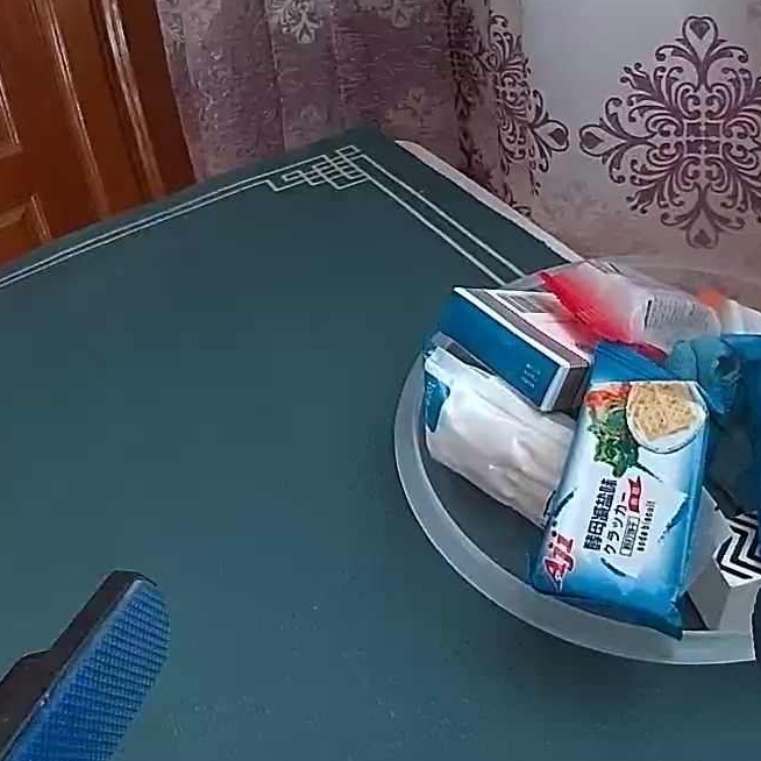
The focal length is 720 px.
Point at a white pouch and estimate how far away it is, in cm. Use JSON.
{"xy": [496, 439], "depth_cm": 26.5}
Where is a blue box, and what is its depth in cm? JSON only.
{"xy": [512, 349], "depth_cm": 27.1}
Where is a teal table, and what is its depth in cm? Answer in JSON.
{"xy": [52, 481], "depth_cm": 32.1}
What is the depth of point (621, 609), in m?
0.204
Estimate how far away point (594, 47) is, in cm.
37.3
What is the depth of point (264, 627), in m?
0.256
